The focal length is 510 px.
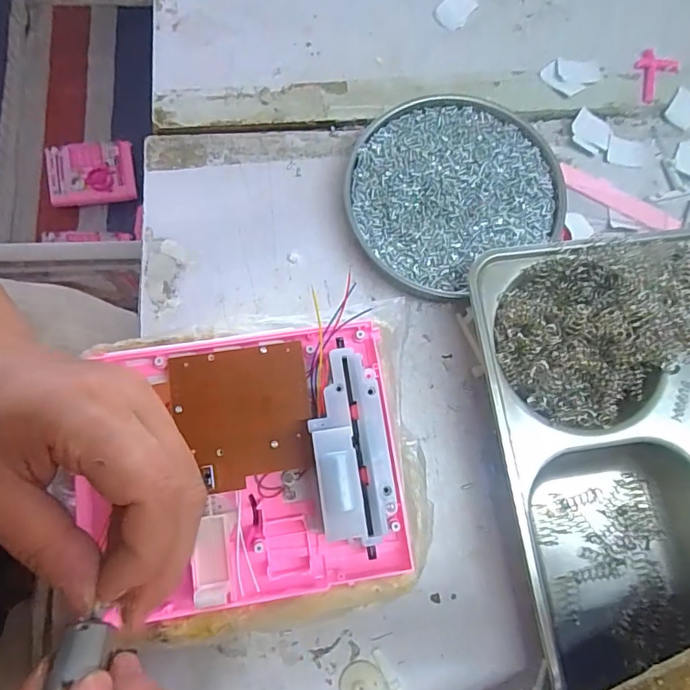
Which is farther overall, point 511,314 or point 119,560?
point 511,314

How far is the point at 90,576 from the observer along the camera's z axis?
0.567ft

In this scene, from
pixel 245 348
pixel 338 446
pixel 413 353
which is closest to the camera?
pixel 338 446

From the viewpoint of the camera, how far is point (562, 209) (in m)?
0.318

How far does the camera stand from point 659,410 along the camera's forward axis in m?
0.275

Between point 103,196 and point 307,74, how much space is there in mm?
826

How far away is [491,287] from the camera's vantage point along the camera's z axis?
287 mm

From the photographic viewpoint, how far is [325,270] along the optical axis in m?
0.329

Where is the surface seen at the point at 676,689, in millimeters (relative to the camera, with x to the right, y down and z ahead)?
(149, 155, 228)

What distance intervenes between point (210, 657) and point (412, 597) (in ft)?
0.380

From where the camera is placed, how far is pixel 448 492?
300 mm

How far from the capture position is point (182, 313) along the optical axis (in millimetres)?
319

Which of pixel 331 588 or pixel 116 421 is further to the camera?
pixel 331 588

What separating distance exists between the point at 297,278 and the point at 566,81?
0.772ft

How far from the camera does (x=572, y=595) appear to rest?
0.284 meters

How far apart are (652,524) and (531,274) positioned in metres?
0.161

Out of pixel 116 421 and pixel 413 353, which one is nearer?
pixel 116 421

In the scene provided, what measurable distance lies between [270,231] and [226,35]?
149 millimetres

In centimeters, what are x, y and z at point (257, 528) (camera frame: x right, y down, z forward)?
(-4.6, 9.5, 26.3)

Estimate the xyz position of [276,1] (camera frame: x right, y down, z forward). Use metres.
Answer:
(-0.050, -0.249, 0.367)

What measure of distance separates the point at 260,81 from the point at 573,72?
0.723 feet

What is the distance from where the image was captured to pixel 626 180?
348 millimetres

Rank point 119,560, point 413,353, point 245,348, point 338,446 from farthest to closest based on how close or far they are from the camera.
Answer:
point 413,353, point 245,348, point 338,446, point 119,560
